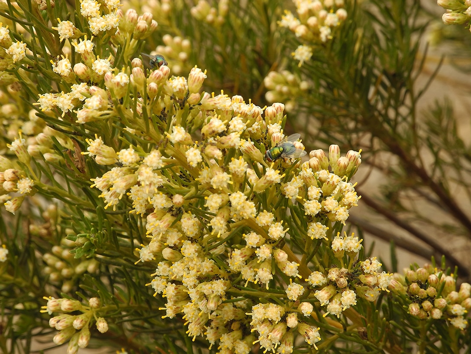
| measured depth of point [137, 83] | 139 millimeters |
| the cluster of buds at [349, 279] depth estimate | 150 millimeters |
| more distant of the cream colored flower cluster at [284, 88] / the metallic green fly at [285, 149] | The cream colored flower cluster |
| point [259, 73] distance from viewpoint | 256 millimeters |
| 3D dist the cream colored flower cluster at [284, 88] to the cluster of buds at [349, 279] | 97 millimeters |
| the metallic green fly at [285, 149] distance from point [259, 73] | 117 millimeters |
